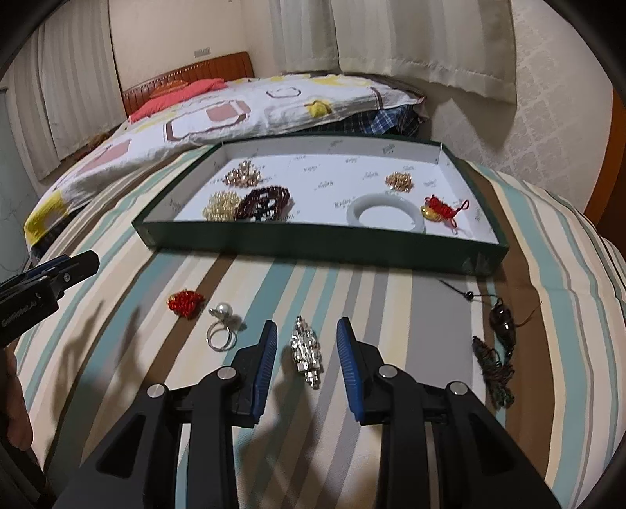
Can you measure the silver brooch at x=307, y=358 to the surface at x=215, y=260?
=> 11.4 centimetres
Can you measure the surface at x=480, y=131 to the shallow dark green tray at x=313, y=240?
=> 84.7 centimetres
Can you measure the red knot charm at x=440, y=207 to the dark corded pendant at x=502, y=321?
=> 12.2 centimetres
